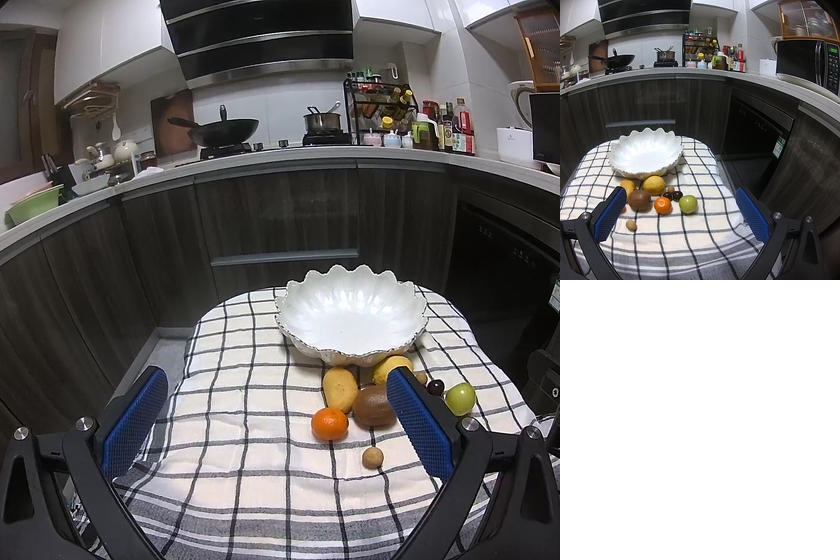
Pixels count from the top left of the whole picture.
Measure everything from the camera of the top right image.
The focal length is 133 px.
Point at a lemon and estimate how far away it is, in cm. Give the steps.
Location: (654, 184)
Endpoints: (646, 178), (663, 192)
Size in pixels = √((663 - 646)² + (192 - 178)²) = 22 px
Actual size ≈ 6.0 cm
Distance = focal length × actual size / size in pixels = 133 × 6.0 / 22 = 36.3 cm
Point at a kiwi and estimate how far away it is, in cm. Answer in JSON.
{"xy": [639, 199], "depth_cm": 30.7}
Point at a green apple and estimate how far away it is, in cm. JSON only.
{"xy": [688, 203], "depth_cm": 30.6}
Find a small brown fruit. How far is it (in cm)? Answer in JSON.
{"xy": [631, 225], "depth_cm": 26.6}
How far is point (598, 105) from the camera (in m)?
0.869
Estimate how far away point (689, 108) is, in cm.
94.2
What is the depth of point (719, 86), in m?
0.856
